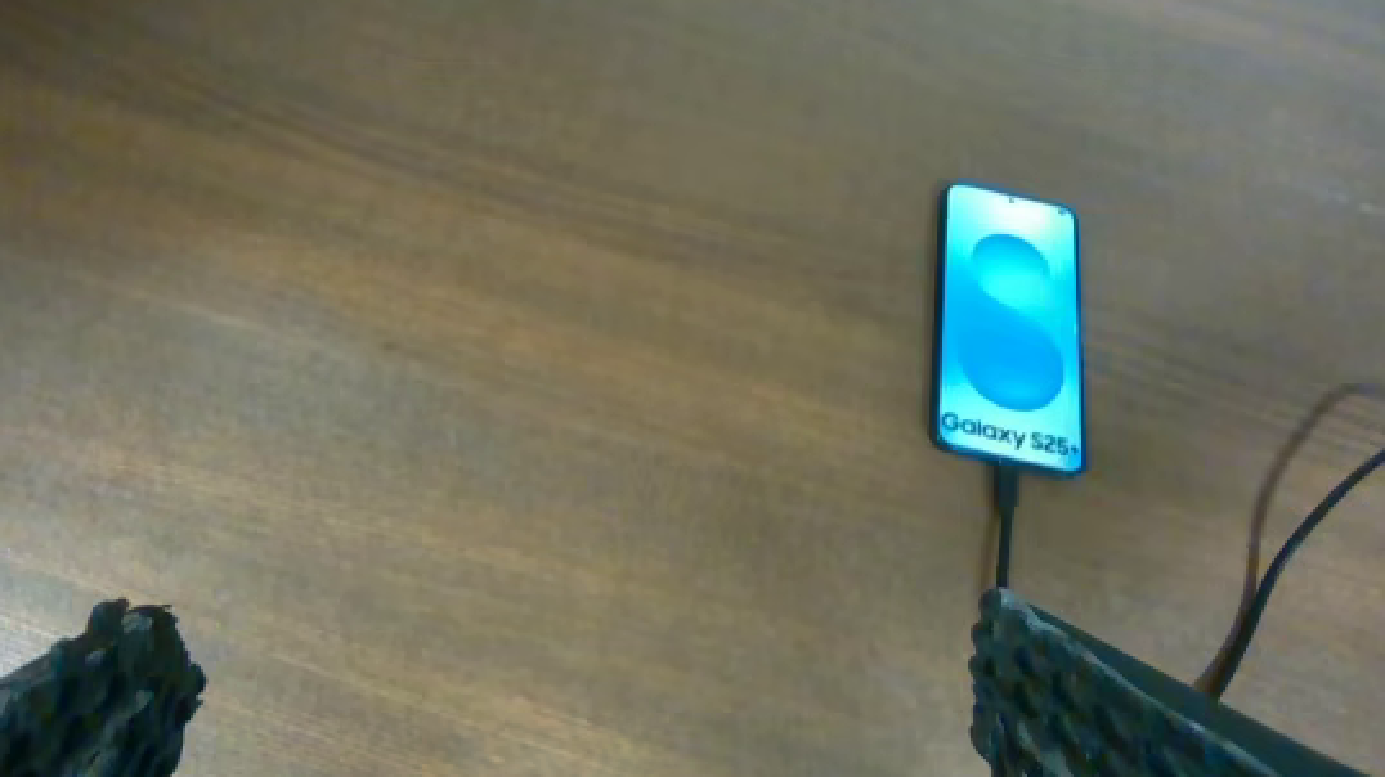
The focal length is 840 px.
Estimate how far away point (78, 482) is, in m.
0.357
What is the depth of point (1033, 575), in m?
0.386
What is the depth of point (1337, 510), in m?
0.415
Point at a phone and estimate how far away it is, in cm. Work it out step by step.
Position in the image: (1007, 400)
Edge pixels: (937, 324), (1079, 331)
Apparent size = sqrt((1079 - 937)**2 + (331 - 324)**2) = 142 px
Actual size ~ 7.6 cm
Depth = focal length * actual size / apparent size = 840 * 7.6 / 142 = 45.0 cm
